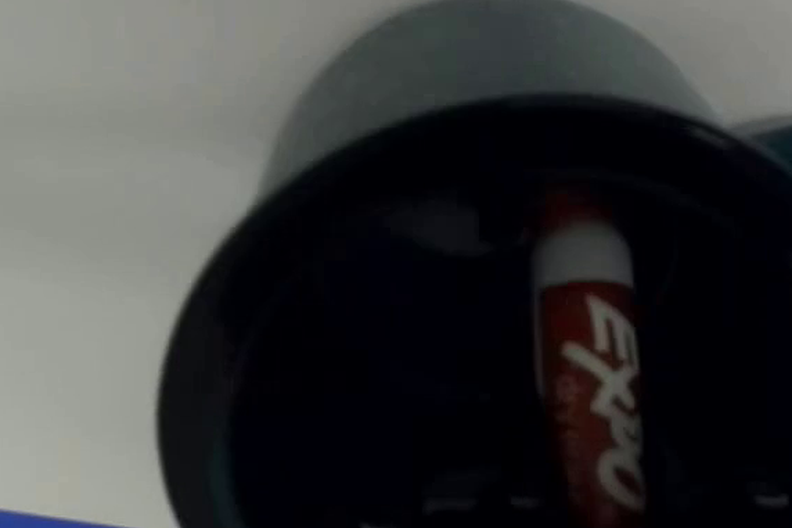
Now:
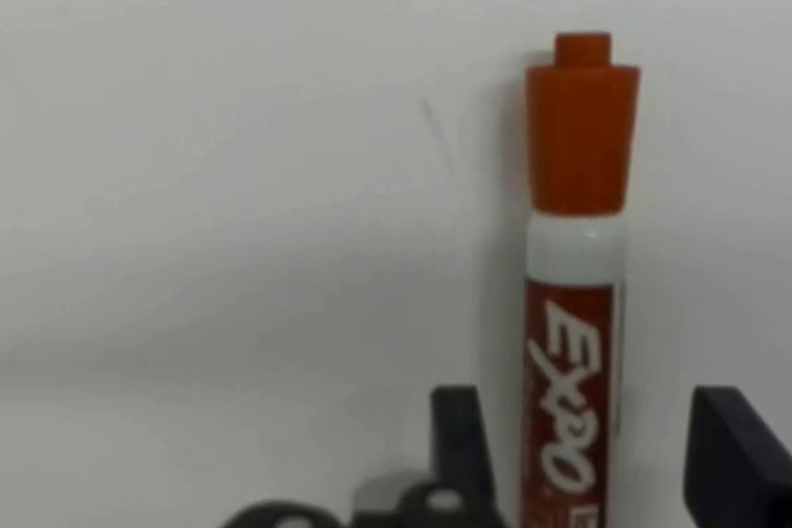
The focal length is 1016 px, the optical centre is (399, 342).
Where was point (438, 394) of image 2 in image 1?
moved
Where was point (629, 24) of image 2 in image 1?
out of view
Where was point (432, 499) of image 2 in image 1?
on the gripper
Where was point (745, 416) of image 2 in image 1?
on the gripper
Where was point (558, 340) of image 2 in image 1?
moved
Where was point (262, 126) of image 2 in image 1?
out of view
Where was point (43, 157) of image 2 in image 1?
out of view
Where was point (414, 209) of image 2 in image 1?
out of view
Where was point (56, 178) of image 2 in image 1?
out of view
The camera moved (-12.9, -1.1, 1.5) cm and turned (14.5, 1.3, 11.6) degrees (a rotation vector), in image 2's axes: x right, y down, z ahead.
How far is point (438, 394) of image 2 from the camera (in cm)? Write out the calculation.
Same point in image 1: it moved, so can't triangulate
Estimated depth ≈ 16.1 cm
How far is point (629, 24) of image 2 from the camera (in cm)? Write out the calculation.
Same point in image 1: out of view, so can't triangulate
Estimated depth ≈ 17.6 cm
